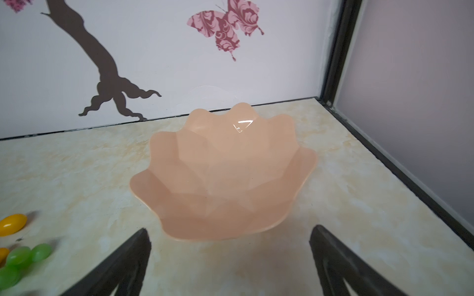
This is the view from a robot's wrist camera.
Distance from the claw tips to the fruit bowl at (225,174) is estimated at 20.5 centimetres.
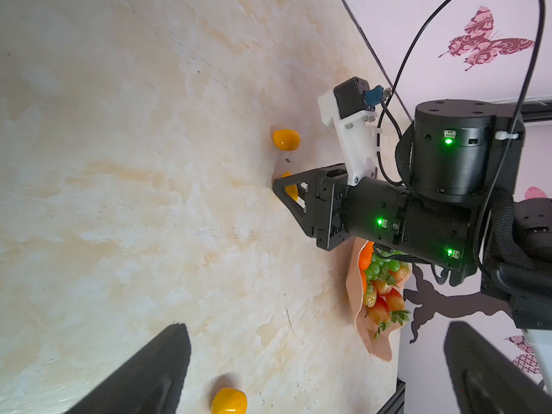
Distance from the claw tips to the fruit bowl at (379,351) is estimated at 43.9 centimetres.
